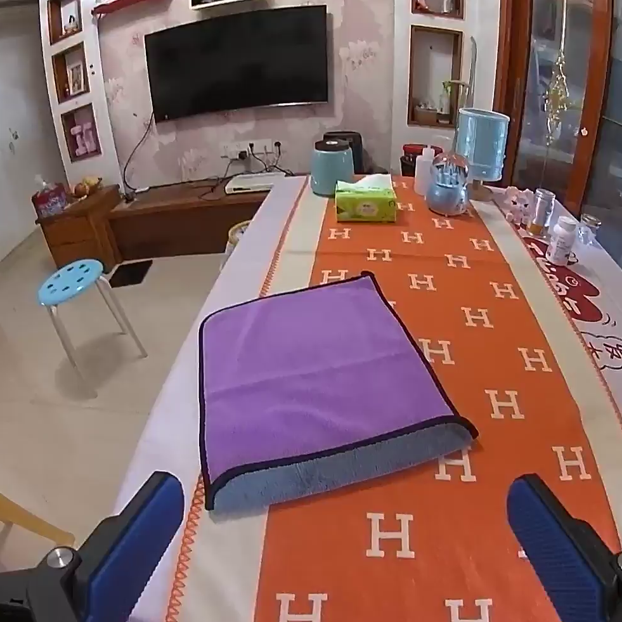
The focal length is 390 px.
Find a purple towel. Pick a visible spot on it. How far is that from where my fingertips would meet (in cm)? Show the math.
Where the fingertips would meet: at (339, 467), depth ≈ 13.1 cm
Purple towel: at (316, 381), depth ≈ 49.0 cm
Forward = object depth - fingertip depth = 49.0 - 13.1 = 35.9 cm
Right of the fingertips ≈ -3.0 cm
Down from the fingertips ≈ -1.5 cm
Total distance = sqrt(forward^2 + right^2 + down^2) = sqrt(35.9^2 + (-3.0)^2 + (-1.5)^2) = 36.1 cm
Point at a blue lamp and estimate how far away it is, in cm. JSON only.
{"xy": [481, 142], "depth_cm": 84.7}
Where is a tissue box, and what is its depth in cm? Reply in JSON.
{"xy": [366, 201], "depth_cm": 80.1}
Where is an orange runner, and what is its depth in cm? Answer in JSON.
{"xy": [437, 544], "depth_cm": 34.2}
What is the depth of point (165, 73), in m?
1.712
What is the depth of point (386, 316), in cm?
58.3
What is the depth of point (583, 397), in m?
0.471
